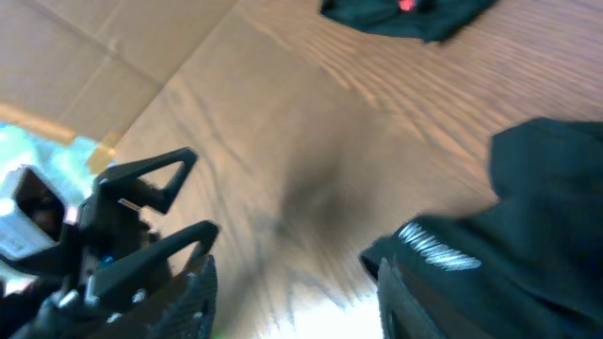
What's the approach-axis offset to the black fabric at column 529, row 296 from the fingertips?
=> 8.9 cm.
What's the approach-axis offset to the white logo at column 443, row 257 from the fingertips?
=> 13.0 cm.
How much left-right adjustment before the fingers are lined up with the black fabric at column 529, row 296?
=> Right: 16.5 cm.
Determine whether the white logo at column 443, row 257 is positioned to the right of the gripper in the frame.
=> Yes.
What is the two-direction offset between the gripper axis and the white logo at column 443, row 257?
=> Right: 12.1 cm and down: 10.3 cm.
